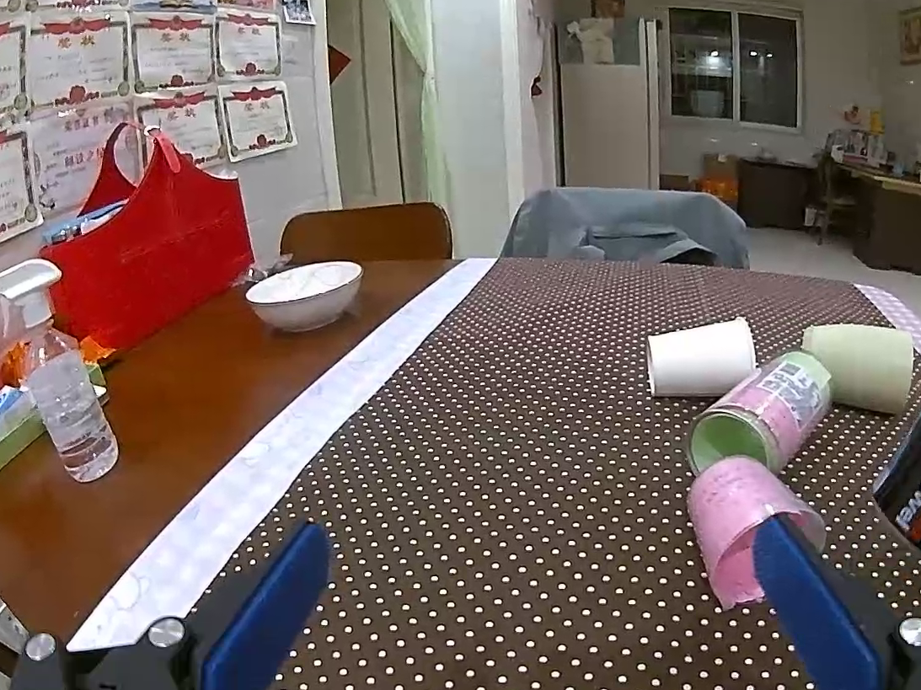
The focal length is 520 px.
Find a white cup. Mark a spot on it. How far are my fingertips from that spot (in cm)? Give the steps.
Where the fingertips would meet: at (536, 512), depth ≈ 13.1 cm
White cup: at (698, 357), depth ≈ 41.9 cm
Ahead = object depth − fingertip depth = 41.9 − 13.1 = 28.8 cm
Right of the fingertips ≈ 13.4 cm
Down from the fingertips ≈ -5.1 cm
Straight-line distance = √(ahead² + right² + down²) = √(28.8² + 13.4² + (-5.1)²) = 32.2 cm
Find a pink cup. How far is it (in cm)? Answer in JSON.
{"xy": [736, 528], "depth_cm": 24.2}
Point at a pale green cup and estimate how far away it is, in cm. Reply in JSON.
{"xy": [858, 366], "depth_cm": 39.2}
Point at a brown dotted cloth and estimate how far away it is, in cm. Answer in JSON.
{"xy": [493, 485], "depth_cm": 36.1}
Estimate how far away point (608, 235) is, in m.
1.047
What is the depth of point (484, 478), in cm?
36.8
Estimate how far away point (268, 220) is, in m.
1.253
